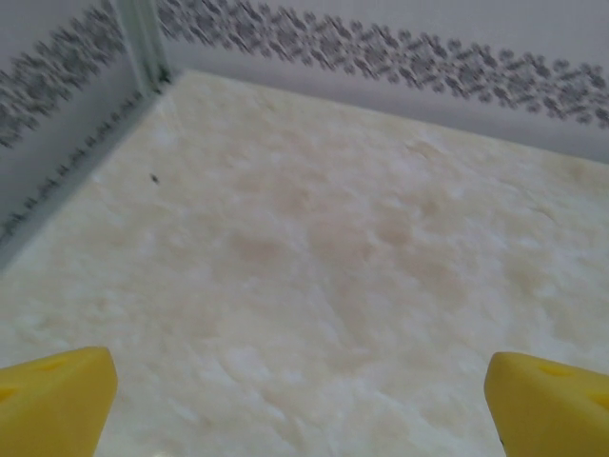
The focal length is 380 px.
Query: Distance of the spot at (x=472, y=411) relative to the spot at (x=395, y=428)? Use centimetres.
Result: 6.5
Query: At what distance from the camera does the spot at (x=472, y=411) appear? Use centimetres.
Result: 29.5
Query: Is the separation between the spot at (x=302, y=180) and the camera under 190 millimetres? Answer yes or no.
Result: no
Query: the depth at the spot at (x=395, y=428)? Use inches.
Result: 11.3
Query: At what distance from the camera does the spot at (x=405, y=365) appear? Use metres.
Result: 0.315
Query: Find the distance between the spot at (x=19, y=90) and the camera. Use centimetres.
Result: 39.7
